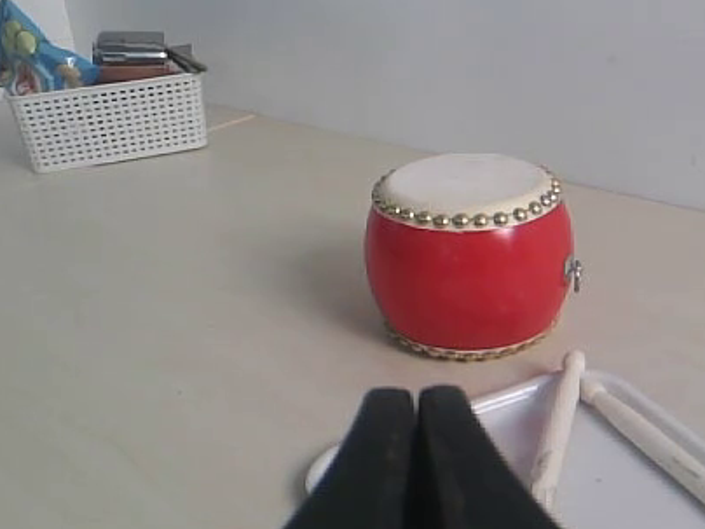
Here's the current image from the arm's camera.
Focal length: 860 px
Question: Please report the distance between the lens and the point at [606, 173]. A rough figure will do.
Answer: 79 cm.

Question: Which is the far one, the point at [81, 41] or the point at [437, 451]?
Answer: The point at [81, 41].

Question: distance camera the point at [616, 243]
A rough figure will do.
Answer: 69 cm.

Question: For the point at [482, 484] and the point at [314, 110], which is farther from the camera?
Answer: The point at [314, 110].

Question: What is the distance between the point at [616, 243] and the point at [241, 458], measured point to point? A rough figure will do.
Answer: 36 cm.

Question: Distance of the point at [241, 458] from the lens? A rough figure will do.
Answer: 49 cm.

